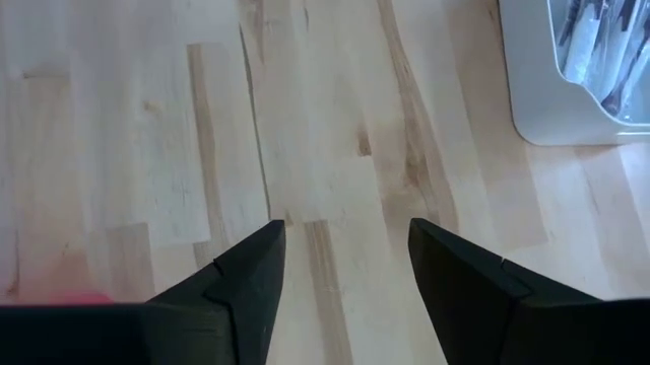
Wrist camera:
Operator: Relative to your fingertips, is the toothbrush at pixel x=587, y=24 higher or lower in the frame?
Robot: higher
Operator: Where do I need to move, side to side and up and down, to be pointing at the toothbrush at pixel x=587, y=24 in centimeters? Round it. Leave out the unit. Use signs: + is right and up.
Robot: [17, 8]
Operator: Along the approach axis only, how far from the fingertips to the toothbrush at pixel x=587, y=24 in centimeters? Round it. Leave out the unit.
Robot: 16
